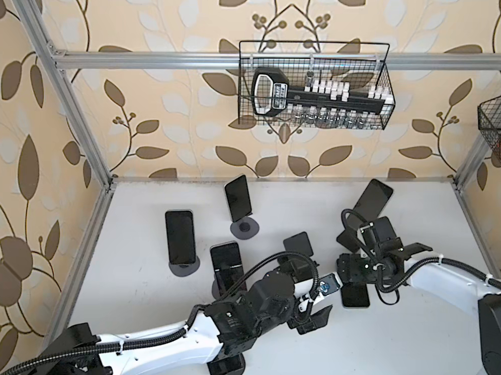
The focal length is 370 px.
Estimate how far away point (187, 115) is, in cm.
108.3
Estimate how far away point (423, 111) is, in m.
1.07
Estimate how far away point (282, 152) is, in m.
1.19
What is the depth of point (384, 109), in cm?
86.1
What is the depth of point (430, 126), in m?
1.11
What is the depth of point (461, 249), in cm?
105.9
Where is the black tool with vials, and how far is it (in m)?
(272, 92), 0.857 m
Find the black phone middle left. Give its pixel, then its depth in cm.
(227, 262), 88.9 cm
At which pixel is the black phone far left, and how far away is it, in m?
(180, 231), 0.953 m
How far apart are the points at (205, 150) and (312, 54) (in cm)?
43.9
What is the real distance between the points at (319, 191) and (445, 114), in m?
0.43
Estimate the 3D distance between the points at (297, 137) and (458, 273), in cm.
68.0
